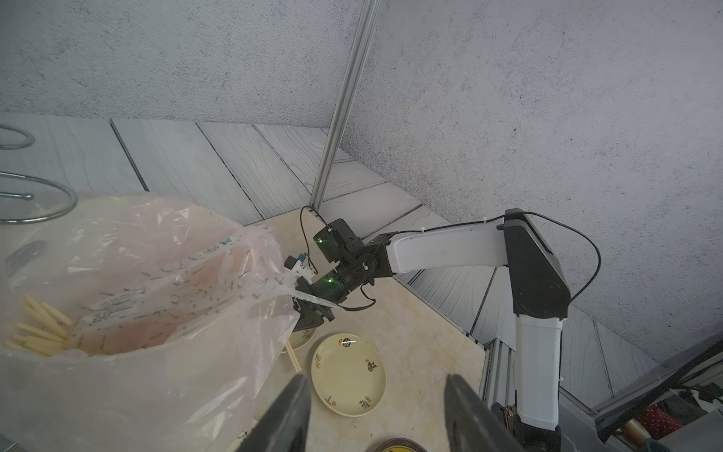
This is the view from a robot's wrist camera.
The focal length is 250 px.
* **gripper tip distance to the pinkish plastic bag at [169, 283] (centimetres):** 30
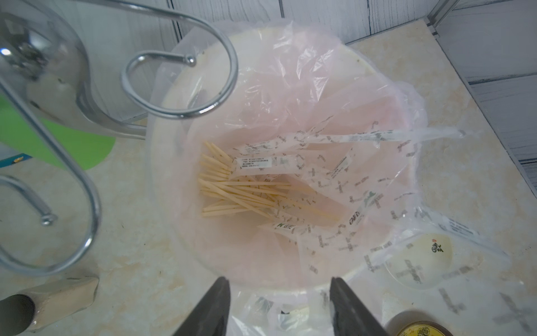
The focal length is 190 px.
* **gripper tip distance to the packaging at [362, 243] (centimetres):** 8
